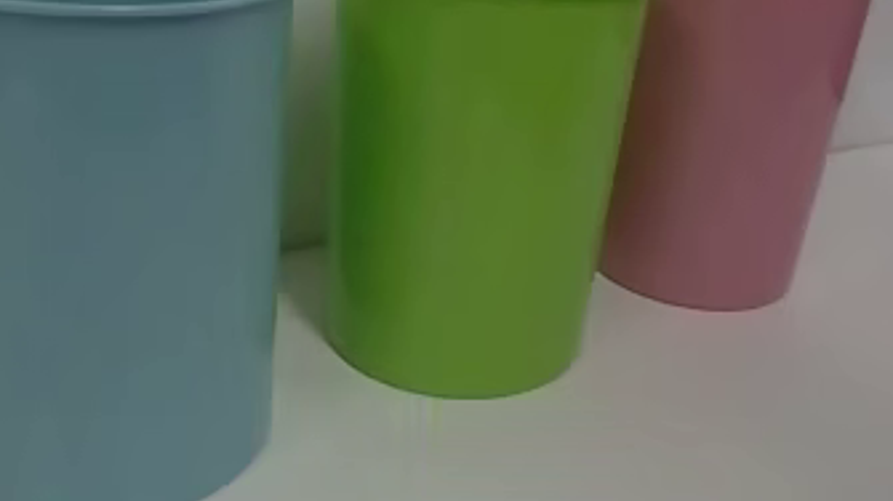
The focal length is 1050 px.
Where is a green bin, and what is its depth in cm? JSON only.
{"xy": [478, 163], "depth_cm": 46.9}
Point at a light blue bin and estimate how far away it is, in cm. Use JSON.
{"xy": [91, 230], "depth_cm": 36.3}
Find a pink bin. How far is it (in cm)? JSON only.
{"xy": [734, 126], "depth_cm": 59.0}
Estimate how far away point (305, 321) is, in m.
0.57
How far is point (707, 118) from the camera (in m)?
0.59
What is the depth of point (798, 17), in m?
0.56
